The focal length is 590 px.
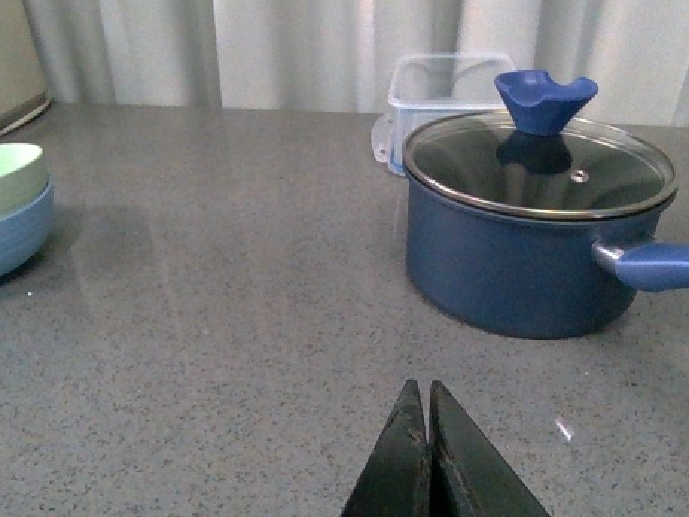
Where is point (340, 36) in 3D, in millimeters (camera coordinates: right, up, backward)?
(-5, 274, -734)

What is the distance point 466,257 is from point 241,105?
1.719 ft

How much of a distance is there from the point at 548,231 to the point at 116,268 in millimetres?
306

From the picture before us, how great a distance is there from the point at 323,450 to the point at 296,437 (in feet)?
0.053

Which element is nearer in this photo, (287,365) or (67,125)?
(287,365)

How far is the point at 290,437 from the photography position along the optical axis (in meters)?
0.300

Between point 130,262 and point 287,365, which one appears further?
point 130,262

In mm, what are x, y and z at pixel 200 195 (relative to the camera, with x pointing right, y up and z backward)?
(-134, 58, -554)

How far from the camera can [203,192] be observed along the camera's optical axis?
1.840 ft

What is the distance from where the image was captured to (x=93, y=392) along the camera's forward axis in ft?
1.085

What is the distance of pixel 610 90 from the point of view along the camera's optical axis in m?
0.711

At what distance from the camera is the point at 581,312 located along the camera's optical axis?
1.151 feet

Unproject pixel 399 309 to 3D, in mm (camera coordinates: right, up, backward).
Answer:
(37, -34, -395)

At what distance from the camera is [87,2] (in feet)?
2.485

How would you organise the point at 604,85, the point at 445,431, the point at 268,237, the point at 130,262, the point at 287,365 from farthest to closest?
the point at 604,85, the point at 268,237, the point at 130,262, the point at 287,365, the point at 445,431

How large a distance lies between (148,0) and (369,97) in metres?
0.296

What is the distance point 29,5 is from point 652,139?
782 millimetres

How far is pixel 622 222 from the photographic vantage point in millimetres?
319

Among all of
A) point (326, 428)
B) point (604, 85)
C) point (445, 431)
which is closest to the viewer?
point (445, 431)

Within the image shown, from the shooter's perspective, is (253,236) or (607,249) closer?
(607,249)

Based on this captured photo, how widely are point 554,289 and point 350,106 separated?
50.1 centimetres

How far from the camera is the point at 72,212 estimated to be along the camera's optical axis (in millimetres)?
528

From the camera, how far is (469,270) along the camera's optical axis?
355 millimetres
